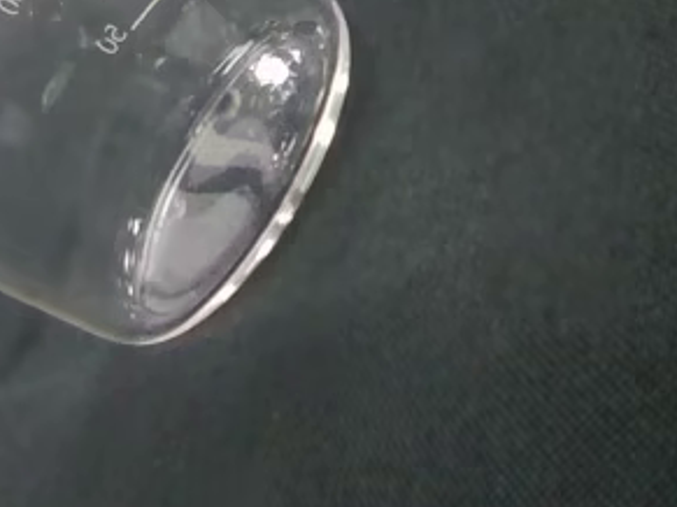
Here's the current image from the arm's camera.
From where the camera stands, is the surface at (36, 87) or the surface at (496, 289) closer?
surface at (496, 289)

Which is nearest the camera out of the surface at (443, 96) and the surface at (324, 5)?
surface at (443, 96)

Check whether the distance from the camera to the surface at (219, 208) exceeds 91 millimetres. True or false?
true

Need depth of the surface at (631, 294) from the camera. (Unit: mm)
127

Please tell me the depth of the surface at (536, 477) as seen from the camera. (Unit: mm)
126

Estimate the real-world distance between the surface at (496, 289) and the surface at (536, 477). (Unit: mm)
25

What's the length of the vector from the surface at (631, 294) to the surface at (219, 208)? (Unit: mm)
81

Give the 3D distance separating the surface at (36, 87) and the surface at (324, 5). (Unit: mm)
46

